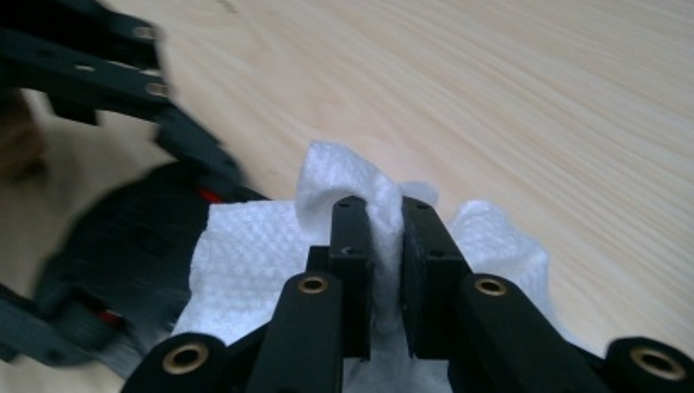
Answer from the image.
Q: Is the white wipe at (264, 250) more than 200 millimeters from where the picture was taken? (yes/no)
A: No
Q: What's the camera's distance to the surface at (220, 84), in millimeters?
A: 228
Q: Please tell me the depth of the surface at (176, 295) as seen from the camera. Report lengths in millimeters.
A: 96
